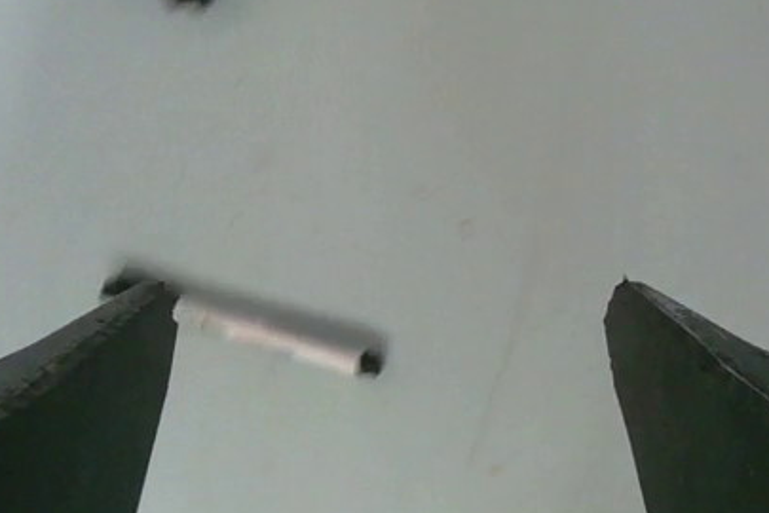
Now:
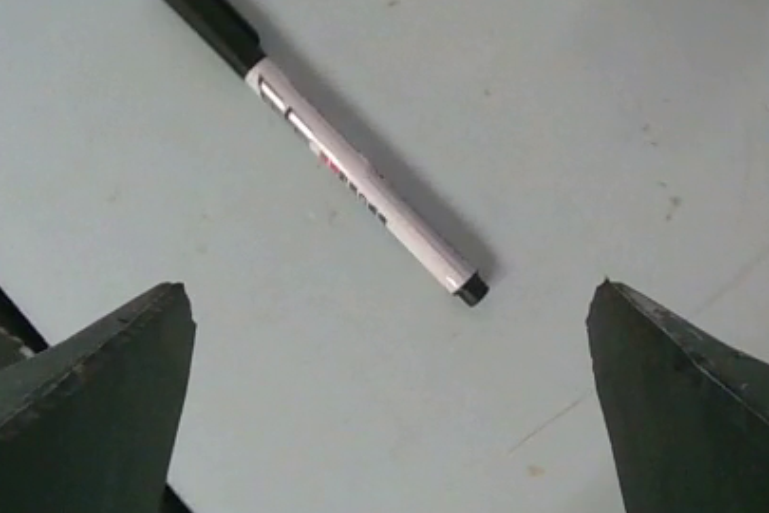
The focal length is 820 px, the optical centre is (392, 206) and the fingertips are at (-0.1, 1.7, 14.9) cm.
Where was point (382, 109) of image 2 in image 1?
[257, 282]
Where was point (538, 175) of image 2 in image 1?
[368, 263]
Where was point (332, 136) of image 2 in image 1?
[237, 318]
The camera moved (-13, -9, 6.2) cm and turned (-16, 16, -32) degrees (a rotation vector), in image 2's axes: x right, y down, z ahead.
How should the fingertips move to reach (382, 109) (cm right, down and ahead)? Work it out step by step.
Same point in image 1: (257, 282)
Lens distortion: small
With the camera's turn undone = (257, 282) rotated by (16, -16, 32) degrees = (52, -105)
Disparity in x = 52 - 382 = -330 px
Pixels from centre = 52 - 392 = -340 px
Depth = (focal length · move right - pixels from centre · move ahead) / disparity = (820 · (-13) - (-340) · 6.2) / (-330) = (-10660 - (-2108)) / (-330) = -8552 / (-330) = 25.9 cm
Right of the camera = (x - centre x) · depth / focal length = (382 - 392) · 25.9 / 820 = -0.3 cm
Down from the camera = (y - centre y) · depth / focal length = (109 - 206) · 25.9 / 820 = -3.1 cm
From the fingertips = (right, down, depth) - fingertips = (-0.3, -3.1, 25.9) - (-0.1, 1.7, 14.9) = (-0.2, -4.8, 11.0) cm
Between the fingers? no
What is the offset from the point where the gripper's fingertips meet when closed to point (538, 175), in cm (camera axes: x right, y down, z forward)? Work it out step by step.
Same point in image 1: (368, 263)
Lens distortion: small
With the camera's turn undone = (368, 263) rotated by (16, -16, 32) degrees = (175, -51)
Disparity in x = 175 - 538 = -363 px
Pixels from centre = 175 - 392 = -217 px
Depth = (focal length · move right - pixels from centre · move ahead) / disparity = (820 · (-13) - (-217) · 6.2) / (-363) = (-10660 - (-1345.4)) / (-363) = -9314.6 / (-363) = 25.7 cm
Right of the camera = (x - centre x) · depth / focal length = (538 - 392) · 25.7 / 820 = 4.6 cm
Down from the camera = (y - centre y) · depth / focal length = (175 - 206) · 25.7 / 820 = -1.0 cm
From the fingertips = (right, down, depth) - fingertips = (4.6, -1.0, 25.7) - (-0.1, 1.7, 14.9) = (4.7, -2.7, 10.8) cm
Between the fingers? no
